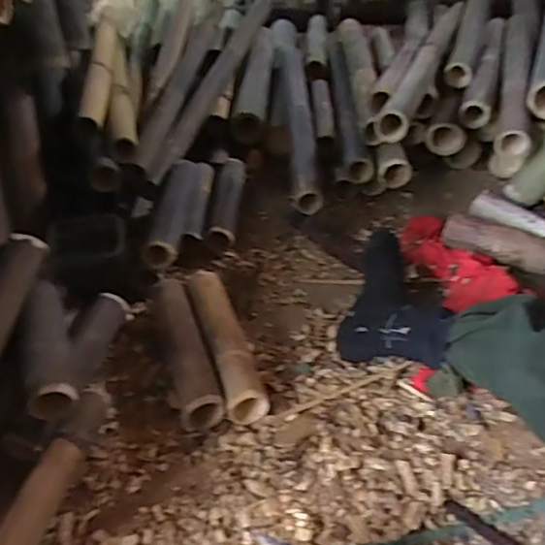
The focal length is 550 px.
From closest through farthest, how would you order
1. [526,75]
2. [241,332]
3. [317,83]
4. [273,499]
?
1. [273,499]
2. [241,332]
3. [526,75]
4. [317,83]

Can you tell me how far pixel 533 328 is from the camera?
60.5cm

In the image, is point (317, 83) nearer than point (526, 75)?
No

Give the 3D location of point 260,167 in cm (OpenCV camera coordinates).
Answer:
(-2.6, -22.8, 118.0)

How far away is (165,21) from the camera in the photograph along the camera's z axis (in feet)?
4.763

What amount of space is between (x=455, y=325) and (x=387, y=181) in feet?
1.444

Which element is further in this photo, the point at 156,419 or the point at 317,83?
the point at 317,83

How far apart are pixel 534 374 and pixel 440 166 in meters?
0.668

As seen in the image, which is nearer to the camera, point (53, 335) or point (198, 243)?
point (53, 335)

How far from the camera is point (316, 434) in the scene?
0.703m

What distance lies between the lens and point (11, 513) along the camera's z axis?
22.89 inches

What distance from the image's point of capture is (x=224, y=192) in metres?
1.079

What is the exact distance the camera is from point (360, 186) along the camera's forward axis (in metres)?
1.085

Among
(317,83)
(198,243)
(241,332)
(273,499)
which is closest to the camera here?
(273,499)

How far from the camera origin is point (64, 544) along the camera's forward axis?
611 mm

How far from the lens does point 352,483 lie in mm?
662

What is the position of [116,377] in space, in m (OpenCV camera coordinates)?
(-0.227, 0.154, 0.797)

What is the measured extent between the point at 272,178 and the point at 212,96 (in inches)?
11.04

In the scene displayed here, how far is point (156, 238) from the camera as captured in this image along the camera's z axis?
0.855m

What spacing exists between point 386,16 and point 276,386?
1.831 m

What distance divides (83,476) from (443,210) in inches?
31.83

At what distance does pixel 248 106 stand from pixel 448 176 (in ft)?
1.684

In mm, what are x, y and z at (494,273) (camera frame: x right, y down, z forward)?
(349, 2, 859)
